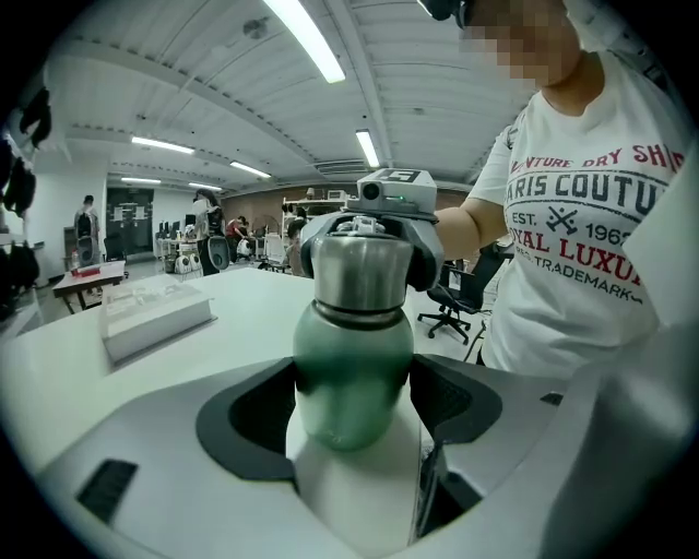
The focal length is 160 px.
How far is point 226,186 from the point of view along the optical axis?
14.807 feet

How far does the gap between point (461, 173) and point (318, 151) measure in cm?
352.4

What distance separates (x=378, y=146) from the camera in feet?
9.181

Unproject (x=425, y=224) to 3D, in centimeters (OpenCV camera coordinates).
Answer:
(6.4, -4.6, 13.2)

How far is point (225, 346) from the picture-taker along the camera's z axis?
0.559ft

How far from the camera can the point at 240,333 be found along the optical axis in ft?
0.667

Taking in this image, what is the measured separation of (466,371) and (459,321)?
2.129 meters

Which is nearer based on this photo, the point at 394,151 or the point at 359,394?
the point at 359,394

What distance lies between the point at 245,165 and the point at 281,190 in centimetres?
158.5

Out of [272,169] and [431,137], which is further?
[272,169]

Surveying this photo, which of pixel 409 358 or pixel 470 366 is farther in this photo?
pixel 409 358

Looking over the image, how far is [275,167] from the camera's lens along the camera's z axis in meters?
3.961

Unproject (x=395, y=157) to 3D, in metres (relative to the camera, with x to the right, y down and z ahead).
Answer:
(1.028, -2.754, 3.231)

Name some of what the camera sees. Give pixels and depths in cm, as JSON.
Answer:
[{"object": "bottle", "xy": [352, 365], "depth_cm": 8.1}]

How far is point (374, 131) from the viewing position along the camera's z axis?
2325mm

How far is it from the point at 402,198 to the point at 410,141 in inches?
141.31

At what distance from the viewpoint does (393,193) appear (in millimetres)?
165

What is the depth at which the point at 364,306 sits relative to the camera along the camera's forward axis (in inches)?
3.25
